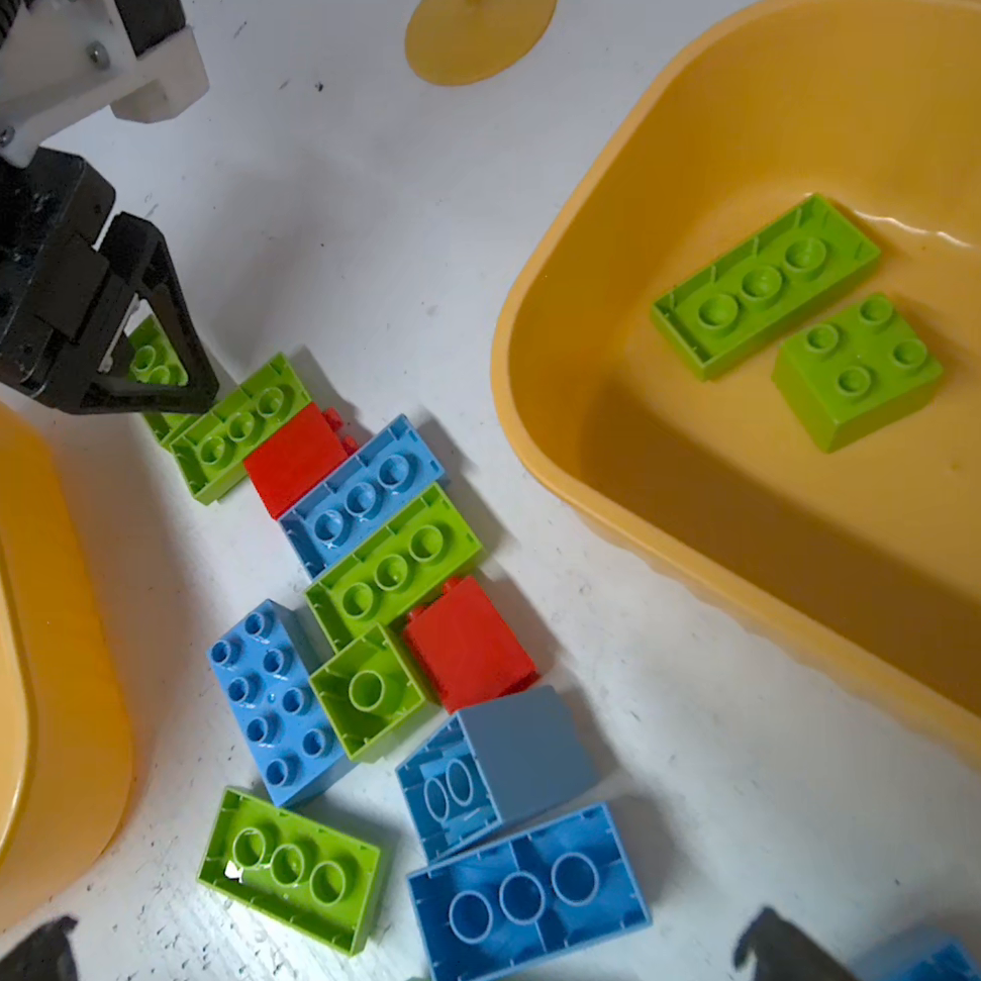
In pixel coordinates, is x of the blue brick near x=536, y=895 minus x of the green lego near x=806, y=256 negative or positive?
negative
From the camera's view, which side of the green lego near x=806, y=256 should you push, right or left, to slide it toward the blue lego near x=389, y=470?
right
